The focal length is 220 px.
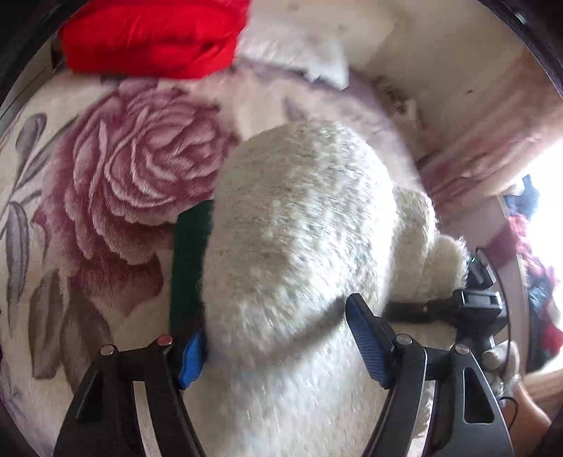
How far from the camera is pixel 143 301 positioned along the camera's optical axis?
220 millimetres

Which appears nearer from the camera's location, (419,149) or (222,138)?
(222,138)

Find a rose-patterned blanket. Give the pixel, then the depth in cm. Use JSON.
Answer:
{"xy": [116, 169], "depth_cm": 25.9}

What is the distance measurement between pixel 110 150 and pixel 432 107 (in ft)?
5.64

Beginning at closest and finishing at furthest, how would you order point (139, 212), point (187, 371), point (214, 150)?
point (187, 371) < point (139, 212) < point (214, 150)

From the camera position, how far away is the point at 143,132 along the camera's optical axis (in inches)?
11.76

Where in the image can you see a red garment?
(155, 39)

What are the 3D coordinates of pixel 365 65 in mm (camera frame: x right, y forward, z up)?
(457, 799, 917)

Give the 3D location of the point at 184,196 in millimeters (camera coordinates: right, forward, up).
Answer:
(-141, 295, 62)

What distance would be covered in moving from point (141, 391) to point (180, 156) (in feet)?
1.17

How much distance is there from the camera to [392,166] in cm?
56.9

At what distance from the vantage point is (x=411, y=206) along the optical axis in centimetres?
16.7

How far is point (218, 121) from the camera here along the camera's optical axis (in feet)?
1.25

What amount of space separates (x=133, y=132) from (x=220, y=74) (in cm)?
30.9

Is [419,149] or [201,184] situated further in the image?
[419,149]

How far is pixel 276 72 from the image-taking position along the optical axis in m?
0.54

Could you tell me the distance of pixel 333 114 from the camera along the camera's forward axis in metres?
0.55

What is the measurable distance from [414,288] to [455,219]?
1.33 metres

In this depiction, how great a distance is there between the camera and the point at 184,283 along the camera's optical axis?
228 mm

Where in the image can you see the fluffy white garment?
(299, 218)
